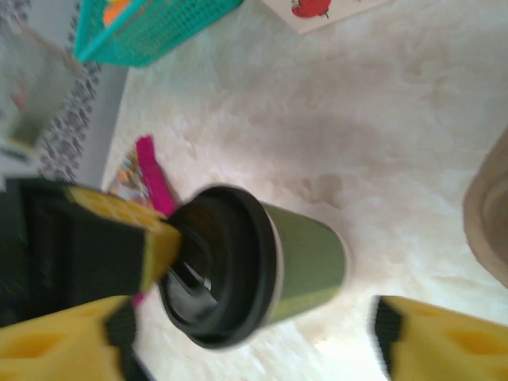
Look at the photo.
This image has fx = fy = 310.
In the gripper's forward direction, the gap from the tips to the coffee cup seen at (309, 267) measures 7.0 cm.
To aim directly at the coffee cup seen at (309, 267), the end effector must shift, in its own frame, down.
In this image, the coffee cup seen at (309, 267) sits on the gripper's right.
